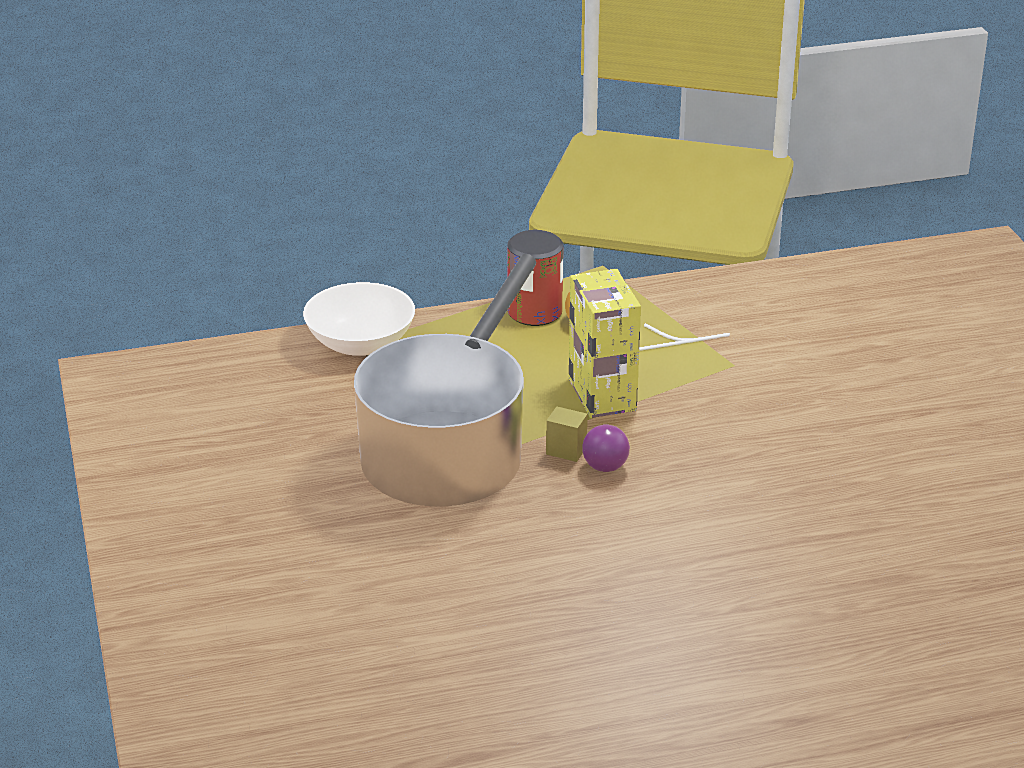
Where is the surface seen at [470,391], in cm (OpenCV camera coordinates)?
(-5.1, 0.9, 249.0)

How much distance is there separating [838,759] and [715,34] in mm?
2082

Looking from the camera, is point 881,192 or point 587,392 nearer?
point 587,392

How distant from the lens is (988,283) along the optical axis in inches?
109.40

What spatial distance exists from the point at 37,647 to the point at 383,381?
1.240m

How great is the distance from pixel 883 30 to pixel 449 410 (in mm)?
3367

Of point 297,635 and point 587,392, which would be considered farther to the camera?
point 587,392

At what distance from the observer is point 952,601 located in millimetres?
2213

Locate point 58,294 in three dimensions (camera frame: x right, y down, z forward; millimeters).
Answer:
(-985, -194, 4372)

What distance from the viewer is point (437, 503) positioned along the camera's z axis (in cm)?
235.5

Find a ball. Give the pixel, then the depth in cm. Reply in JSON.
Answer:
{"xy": [606, 448], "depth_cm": 237.7}

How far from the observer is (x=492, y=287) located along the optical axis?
4394 millimetres

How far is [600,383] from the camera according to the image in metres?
2.482

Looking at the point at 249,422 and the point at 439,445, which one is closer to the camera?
the point at 439,445

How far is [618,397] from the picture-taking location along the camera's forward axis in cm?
250.1

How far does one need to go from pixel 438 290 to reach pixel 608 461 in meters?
2.042

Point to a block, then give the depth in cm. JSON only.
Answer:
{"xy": [566, 433], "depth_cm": 241.4}

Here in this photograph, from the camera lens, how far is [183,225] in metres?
4.626

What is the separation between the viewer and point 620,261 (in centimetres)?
448.7
